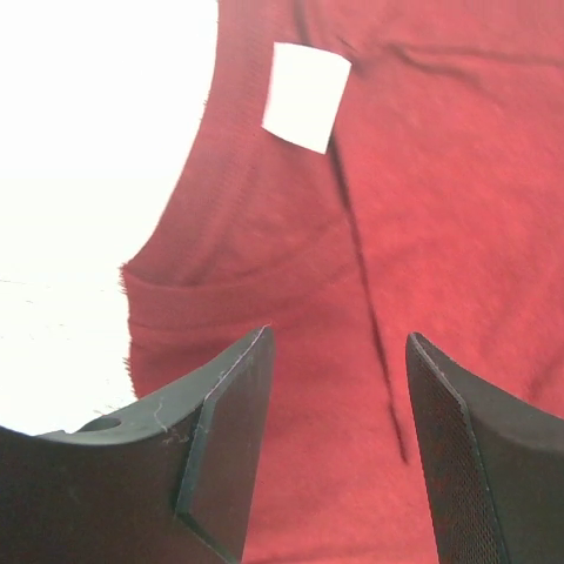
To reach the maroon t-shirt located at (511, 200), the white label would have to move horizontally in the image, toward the right.
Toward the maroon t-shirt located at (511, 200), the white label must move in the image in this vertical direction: down.
